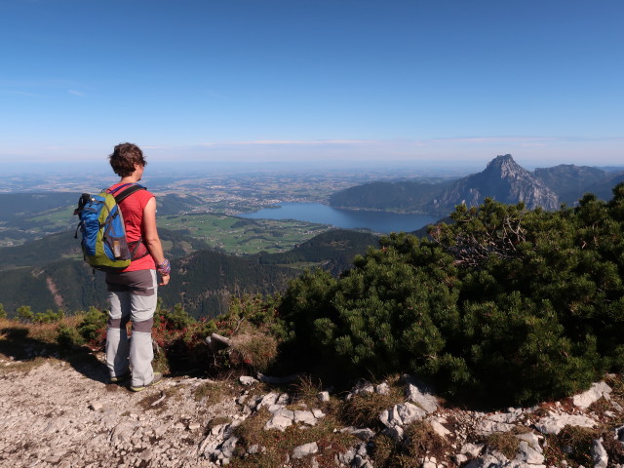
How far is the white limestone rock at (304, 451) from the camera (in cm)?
405.5
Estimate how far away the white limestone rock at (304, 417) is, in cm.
464.1
